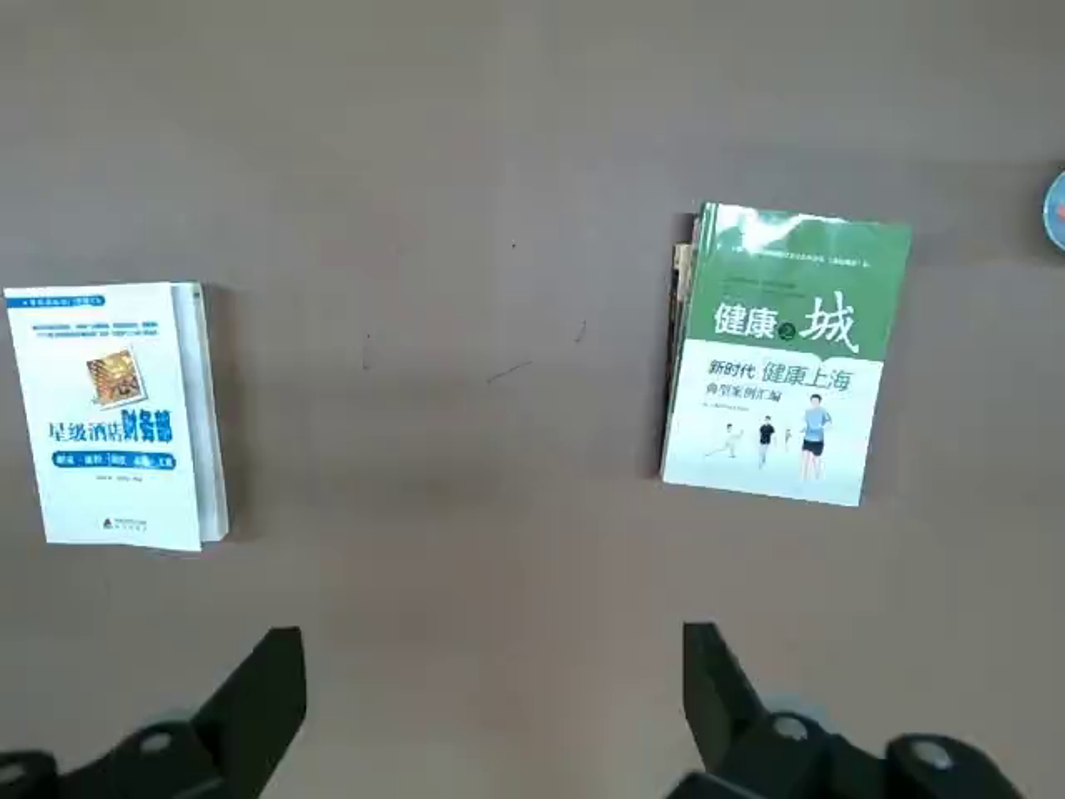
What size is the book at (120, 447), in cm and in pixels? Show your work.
Physical size ≈ 23.1 cm
Edges: (103, 286), (131, 543)
Size in the image = sqrt((131 - 103)^2 + (543 - 286)^2) = 259 px
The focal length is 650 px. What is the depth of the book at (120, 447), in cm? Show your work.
Depth = focal length * physical size / size in the image = 650 * 23.1 / 259 = 58.0 cm
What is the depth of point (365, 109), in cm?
55.4
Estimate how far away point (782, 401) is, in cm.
54.9
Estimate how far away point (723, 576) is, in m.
0.62
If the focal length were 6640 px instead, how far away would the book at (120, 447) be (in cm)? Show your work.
Depth = focal length * physical size / size in the image = 6640 * 23.1 / 259 = 592.2 cm
